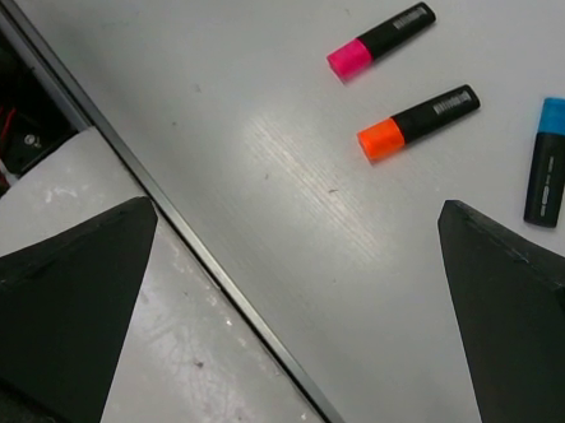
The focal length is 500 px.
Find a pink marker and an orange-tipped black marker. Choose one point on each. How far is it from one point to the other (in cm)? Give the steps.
Pink marker: pixel (355, 57), depth ≈ 44.3 cm
Orange-tipped black marker: pixel (385, 138), depth ≈ 41.1 cm
Difference across the image ≈ 7.5 cm
Depth difference = 44.3 - 41.1 = 3.2 cm
Total distance = √(difference across the image² + depth difference²) = √(7.5² + 3.2²) = 8.2 cm
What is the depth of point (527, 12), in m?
0.452
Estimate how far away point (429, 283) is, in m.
0.378
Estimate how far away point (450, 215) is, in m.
0.138
